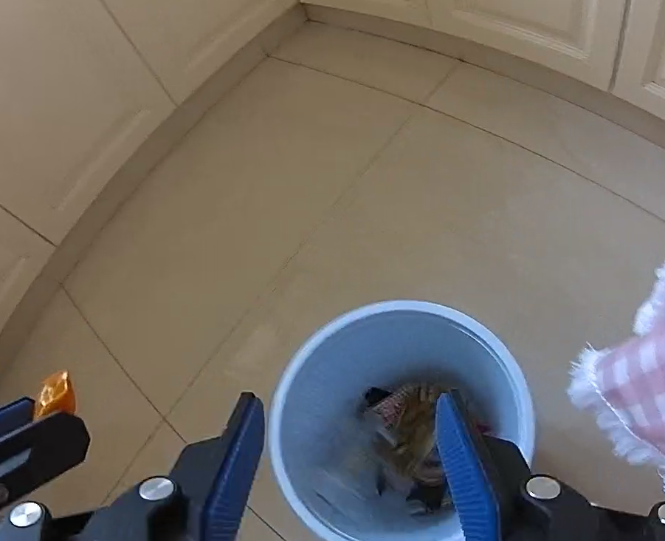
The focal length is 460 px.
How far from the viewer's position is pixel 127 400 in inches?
30.10

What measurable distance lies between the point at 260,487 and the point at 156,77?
838 mm

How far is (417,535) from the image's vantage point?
0.391m

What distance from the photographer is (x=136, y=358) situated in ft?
2.619

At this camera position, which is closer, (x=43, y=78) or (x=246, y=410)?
(x=246, y=410)

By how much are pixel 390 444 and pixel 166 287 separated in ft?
1.727

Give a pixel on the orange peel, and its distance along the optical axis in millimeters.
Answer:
[55,394], 121 millimeters

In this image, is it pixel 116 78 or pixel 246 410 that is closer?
pixel 246 410

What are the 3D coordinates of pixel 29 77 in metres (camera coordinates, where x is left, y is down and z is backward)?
(0.568, -0.366, -0.657)

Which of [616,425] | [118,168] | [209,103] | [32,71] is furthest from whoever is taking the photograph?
[209,103]

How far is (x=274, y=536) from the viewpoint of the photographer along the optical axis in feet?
1.946

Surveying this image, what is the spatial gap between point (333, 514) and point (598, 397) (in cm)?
29.0

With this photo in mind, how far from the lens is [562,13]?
613 mm

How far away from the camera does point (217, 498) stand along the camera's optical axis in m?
0.075

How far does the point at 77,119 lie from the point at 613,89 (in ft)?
3.370

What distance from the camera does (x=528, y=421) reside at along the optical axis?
0.349 meters

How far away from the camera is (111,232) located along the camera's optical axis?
96.8 cm

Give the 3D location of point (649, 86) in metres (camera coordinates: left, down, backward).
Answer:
(-0.534, -0.322, -0.591)
